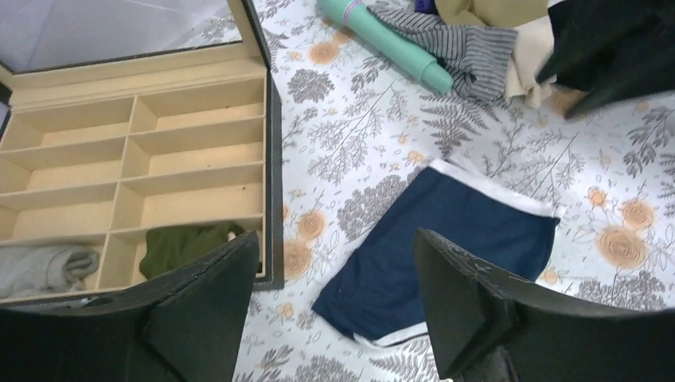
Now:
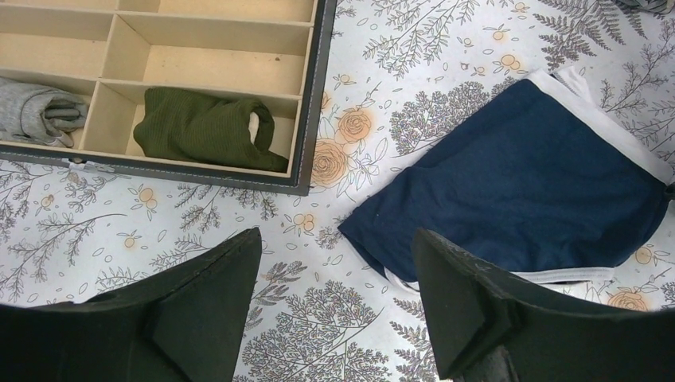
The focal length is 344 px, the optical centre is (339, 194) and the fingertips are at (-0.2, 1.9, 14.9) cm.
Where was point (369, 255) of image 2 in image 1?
[340, 326]
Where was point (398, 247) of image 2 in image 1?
[361, 314]
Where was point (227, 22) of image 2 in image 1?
[201, 171]
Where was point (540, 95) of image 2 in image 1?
[440, 176]
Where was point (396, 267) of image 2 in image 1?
[363, 330]
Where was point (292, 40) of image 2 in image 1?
[252, 173]
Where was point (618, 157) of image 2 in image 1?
[507, 209]
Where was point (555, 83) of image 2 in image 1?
[449, 166]
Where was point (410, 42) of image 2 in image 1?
[340, 156]
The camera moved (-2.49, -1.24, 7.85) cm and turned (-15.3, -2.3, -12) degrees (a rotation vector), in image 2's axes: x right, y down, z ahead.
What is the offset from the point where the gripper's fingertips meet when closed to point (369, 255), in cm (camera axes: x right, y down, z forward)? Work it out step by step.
Same point in image 1: (340, 326)
Lens distortion: small
With the camera's turn undone = (340, 326) rotated by (15.3, 2.3, 12) degrees = (337, 228)
Shift in x = 337 - 369 = -32 px
Pixels from centre = 337 - 339 = -2 px
Depth = (focal length * move right - pixels from centre * move ahead) / shift = (344 * (-2.49) - (-2) * 7.85) / (-32) = (-856.56 - (-15.7)) / (-32) = -840.86 / (-32) = 26.3 cm
Right of the camera = (x - centre x) * depth / focal length = (369 - 339) * 26.3 / 344 = 2.3 cm
Down from the camera = (y - centre y) * depth / focal length = (255 - 194) * 26.3 / 344 = 4.7 cm
Offset = (right, down, depth) - fingertips = (2.3, 4.7, 26.3) - (-0.2, 1.9, 14.9) = (2.5, 2.8, 11.4) cm
Is that point where the fingertips would close? no
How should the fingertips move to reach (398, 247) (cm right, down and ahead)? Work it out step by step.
Same point in image 1: (361, 314)
Lens distortion: small
With the camera's turn undone = (361, 314) rotated by (15.3, 2.3, 12) degrees = (358, 222)
Shift in x = 358 - 398 = -40 px
Pixels from centre = 358 - 339 = 19 px
Depth = (focal length * move right - pixels from centre * move ahead) / shift = (344 * (-2.49) - 19 * 7.85) / (-40) = (-856.56 - 149.15) / (-40) = -1005.71 / (-40) = 25.1 cm
Right of the camera = (x - centre x) * depth / focal length = (398 - 339) * 25.1 / 344 = 4.3 cm
Down from the camera = (y - centre y) * depth / focal length = (247 - 194) * 25.1 / 344 = 3.9 cm
Offset = (right, down, depth) - fingertips = (4.3, 3.9, 25.1) - (-0.2, 1.9, 14.9) = (4.5, 2.0, 10.2) cm
Is that point where the fingertips would close? no
